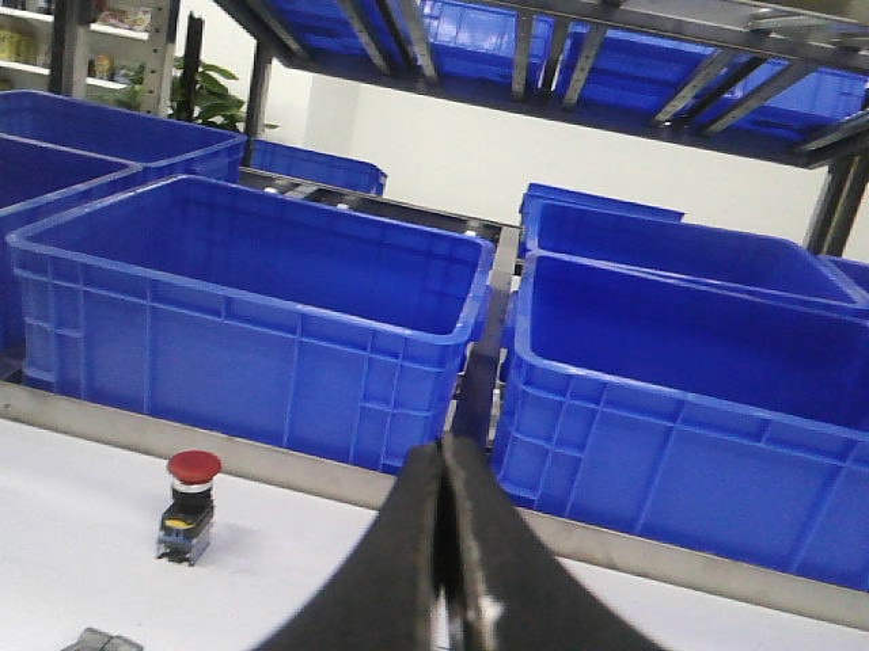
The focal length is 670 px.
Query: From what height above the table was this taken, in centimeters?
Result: 34.1
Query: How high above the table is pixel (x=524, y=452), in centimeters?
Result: 8.6
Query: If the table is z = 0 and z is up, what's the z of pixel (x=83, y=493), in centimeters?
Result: 0.0
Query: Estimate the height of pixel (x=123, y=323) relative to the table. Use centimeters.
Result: 12.4
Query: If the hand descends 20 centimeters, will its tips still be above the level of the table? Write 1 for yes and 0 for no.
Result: 1
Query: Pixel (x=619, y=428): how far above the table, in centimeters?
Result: 13.2
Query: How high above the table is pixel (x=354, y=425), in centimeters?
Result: 7.5
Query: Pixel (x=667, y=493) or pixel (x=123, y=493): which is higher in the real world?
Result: pixel (x=667, y=493)
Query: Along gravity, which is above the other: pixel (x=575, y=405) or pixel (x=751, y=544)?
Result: pixel (x=575, y=405)
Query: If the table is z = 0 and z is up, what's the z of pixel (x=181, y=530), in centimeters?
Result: 3.0
